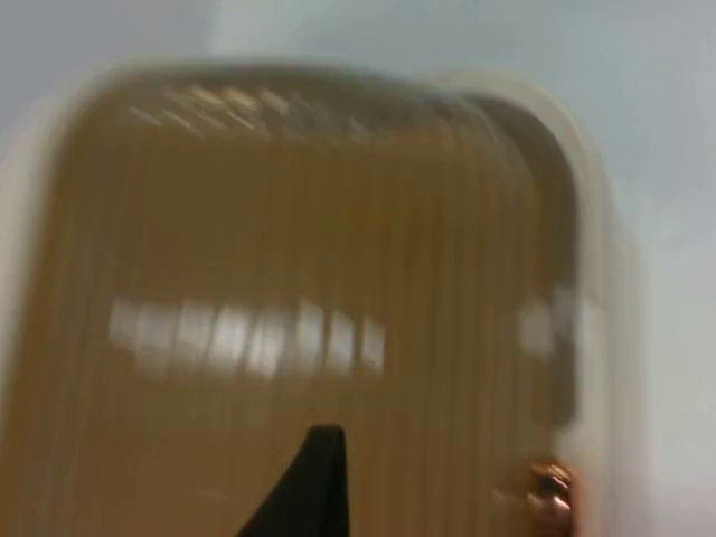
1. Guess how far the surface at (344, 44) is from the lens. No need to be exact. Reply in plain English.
The camera is separated from the surface at (344, 44) by 478 millimeters.
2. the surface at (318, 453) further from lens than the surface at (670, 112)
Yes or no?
no
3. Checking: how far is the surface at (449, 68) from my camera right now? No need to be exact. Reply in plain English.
By my estimate, the surface at (449, 68) is 419 millimeters from the camera.
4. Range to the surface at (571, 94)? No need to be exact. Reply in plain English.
Relative to the camera, the surface at (571, 94) sits at a depth of 367 millimeters.
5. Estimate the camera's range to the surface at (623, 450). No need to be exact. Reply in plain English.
The surface at (623, 450) has a depth from the camera of 314 millimeters.
